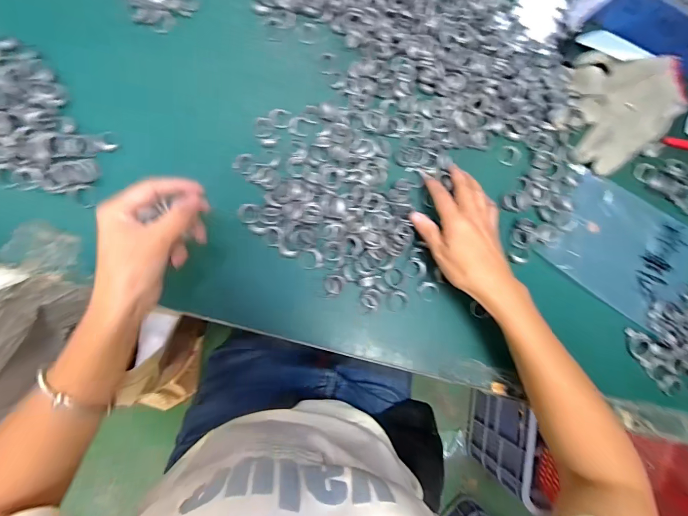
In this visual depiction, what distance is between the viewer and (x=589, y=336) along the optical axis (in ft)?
1.412

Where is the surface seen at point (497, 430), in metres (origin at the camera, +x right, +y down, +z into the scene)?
(0.418, 0.471, 1.000)

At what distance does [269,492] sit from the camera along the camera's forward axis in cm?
25.8

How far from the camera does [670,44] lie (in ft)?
1.567

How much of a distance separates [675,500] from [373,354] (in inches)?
44.93

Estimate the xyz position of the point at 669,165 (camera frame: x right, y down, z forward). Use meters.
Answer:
(0.426, -0.121, 0.478)

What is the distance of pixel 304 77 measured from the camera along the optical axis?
0.437 m

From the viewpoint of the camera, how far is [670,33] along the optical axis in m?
0.467

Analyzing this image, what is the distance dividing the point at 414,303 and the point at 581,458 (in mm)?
203

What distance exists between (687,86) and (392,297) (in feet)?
1.625

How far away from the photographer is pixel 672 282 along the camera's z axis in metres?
0.447

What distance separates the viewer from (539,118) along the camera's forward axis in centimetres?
44.4

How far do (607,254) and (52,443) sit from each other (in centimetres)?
60.0

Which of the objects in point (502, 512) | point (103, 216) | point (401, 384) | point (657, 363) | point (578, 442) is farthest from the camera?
point (502, 512)

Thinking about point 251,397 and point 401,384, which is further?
point 401,384

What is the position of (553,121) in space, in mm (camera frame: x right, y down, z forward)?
(260, -170, 455)

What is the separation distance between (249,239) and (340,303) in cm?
12.7

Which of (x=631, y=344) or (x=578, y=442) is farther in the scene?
(x=631, y=344)

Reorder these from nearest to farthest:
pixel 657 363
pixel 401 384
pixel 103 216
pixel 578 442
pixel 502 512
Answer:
pixel 103 216, pixel 578 442, pixel 657 363, pixel 401 384, pixel 502 512

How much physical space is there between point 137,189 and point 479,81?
389mm

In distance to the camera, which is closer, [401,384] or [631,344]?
[631,344]

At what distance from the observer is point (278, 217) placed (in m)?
0.393

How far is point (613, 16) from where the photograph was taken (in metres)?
0.462
